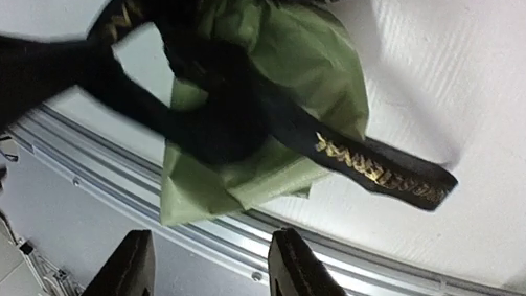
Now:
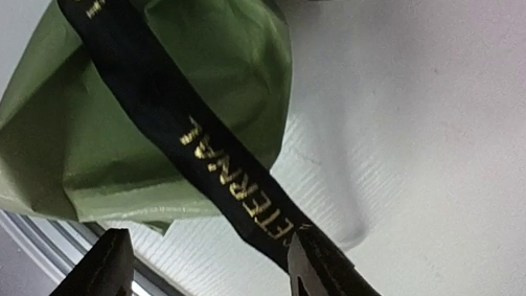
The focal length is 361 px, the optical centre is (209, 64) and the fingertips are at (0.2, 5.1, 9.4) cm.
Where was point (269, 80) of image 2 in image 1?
[345, 65]
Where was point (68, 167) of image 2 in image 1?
[225, 175]
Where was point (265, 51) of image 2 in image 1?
[335, 48]
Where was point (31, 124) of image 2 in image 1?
[192, 156]
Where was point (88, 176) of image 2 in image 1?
[242, 175]
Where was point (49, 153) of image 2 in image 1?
[209, 169]
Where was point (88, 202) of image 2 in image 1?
[248, 193]
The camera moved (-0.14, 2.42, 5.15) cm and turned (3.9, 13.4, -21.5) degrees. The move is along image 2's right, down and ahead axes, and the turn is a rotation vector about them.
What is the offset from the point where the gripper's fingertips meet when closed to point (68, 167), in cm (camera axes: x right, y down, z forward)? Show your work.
Same point in image 1: (225, 175)
Lens distortion: too large to triangulate
Depth by eye: about 16.0 cm
Right of the camera: about -6.8 cm
Down from the camera: about 5.0 cm
Offset = (right, down, depth) - fingertips = (-6.8, 5.0, 16.0) - (0.2, 5.1, 9.4) = (-7.0, -0.1, 6.6) cm
Between the fingers? no
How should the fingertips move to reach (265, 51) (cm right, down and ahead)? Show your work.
Same point in image 1: (335, 48)
Lens distortion: small
With the camera's turn undone = (335, 48) rotated by (-3.9, -13.4, 21.5) degrees = (241, 102)
Parallax in y = 102 - 51 = 51 px
Pixels from centre = 102 - 64 = 38 px
Depth = (focal length * move down - pixels from centre * move ahead) / parallax = (361 * 2.42 - 38 * 5.15) / 51 = (873.62 - 195.7) / 51 = 677.92 / 51 = 13.3 cm
Right of the camera = (x - centre x) * depth / focal length = (265 - 209) * 13.3 / 361 = 2.1 cm
Down from the camera = (y - centre y) * depth / focal length = (51 - 64) * 13.3 / 361 = -0.5 cm
Offset = (right, down, depth) - fingertips = (2.1, -0.5, 13.3) - (0.2, 5.1, 9.4) = (1.9, -5.6, 3.9) cm
Between the fingers? no
